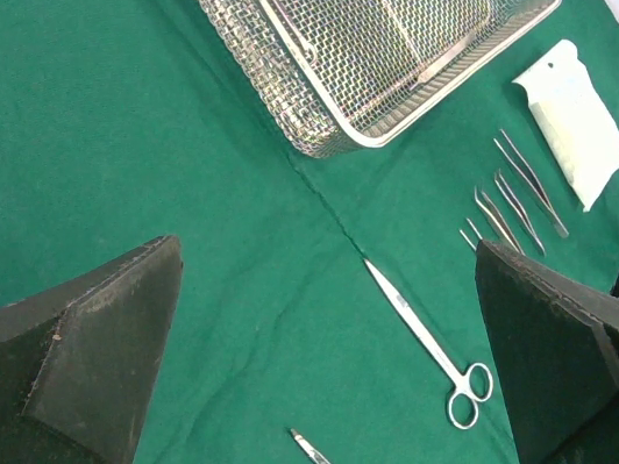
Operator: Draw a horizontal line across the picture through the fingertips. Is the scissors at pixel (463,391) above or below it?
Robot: below
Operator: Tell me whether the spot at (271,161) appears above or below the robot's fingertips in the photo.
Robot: above
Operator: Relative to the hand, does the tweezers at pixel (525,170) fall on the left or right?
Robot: right
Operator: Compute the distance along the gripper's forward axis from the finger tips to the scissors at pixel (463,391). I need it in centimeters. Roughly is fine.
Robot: 5 cm
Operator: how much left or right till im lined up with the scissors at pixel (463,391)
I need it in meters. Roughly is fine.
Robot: 0.10 m to the right
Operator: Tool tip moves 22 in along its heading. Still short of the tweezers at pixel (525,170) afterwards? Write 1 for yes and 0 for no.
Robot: 0
